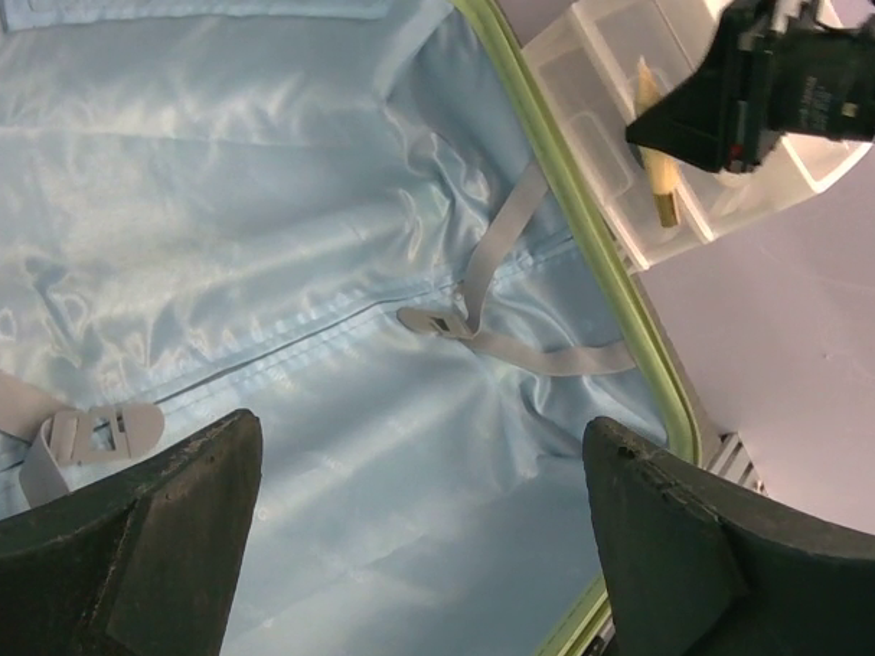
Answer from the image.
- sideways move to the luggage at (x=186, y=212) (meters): 0.148 left
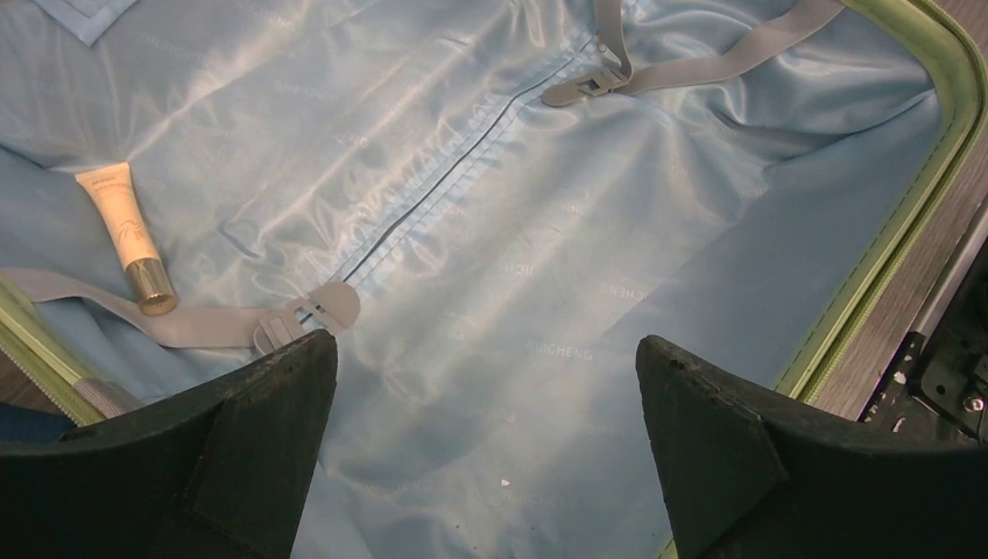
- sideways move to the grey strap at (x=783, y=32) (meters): 0.183 right
